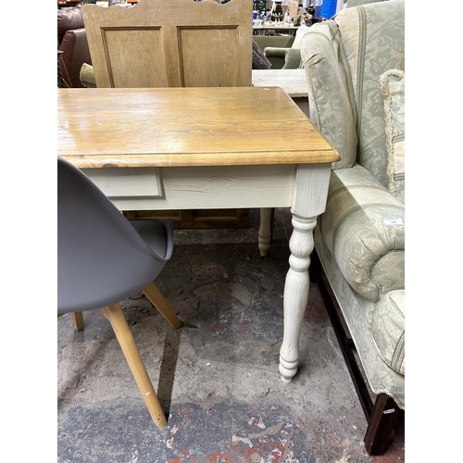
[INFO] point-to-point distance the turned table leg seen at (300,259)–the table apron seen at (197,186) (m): 0.41
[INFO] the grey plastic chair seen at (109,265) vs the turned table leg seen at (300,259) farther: turned table leg
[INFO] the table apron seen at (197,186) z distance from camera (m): 1.34
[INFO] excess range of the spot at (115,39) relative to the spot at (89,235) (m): 1.03
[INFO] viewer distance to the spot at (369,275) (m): 1.36
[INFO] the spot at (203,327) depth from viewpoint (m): 1.97
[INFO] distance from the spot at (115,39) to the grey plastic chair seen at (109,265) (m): 1.39
